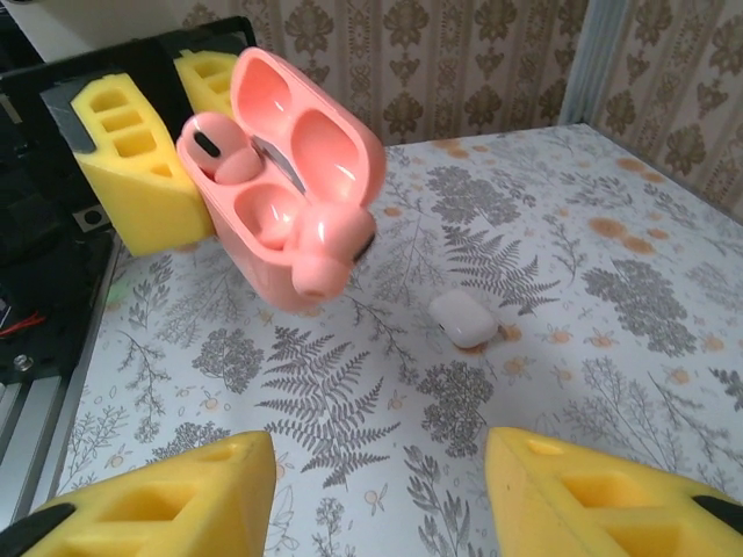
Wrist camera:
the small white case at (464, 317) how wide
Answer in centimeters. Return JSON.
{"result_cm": 5.7}
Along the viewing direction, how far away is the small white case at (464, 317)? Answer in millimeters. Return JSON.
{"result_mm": 392}
